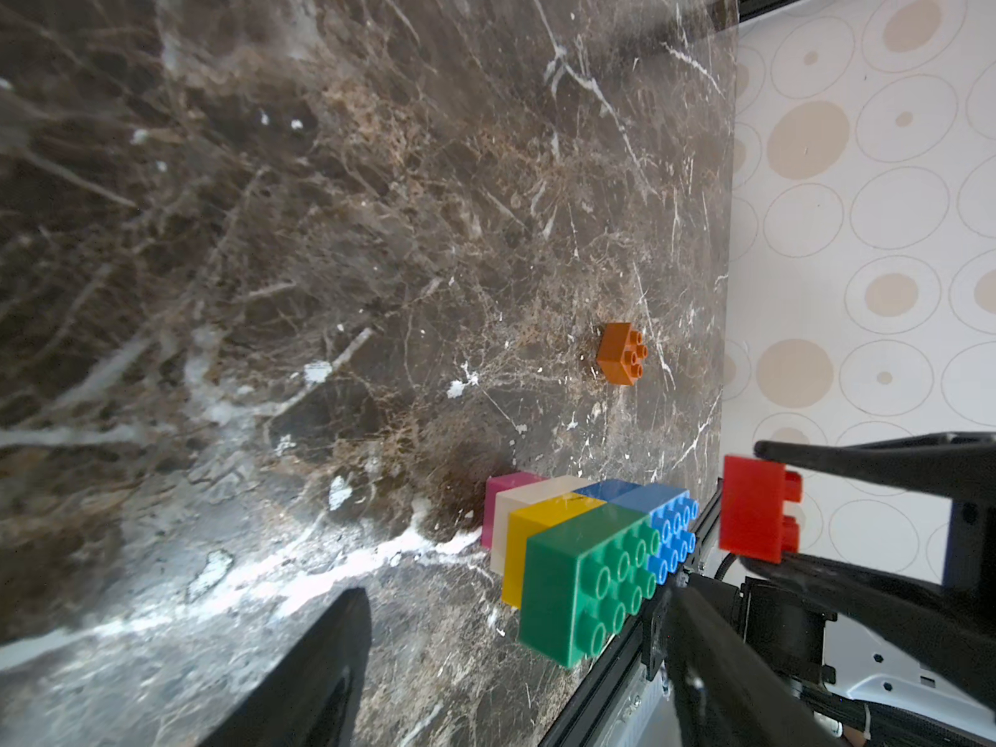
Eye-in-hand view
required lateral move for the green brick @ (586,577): Right.
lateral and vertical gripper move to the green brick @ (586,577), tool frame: Right 2.1 cm / down 2.1 cm.
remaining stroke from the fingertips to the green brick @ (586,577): 2.5 cm.
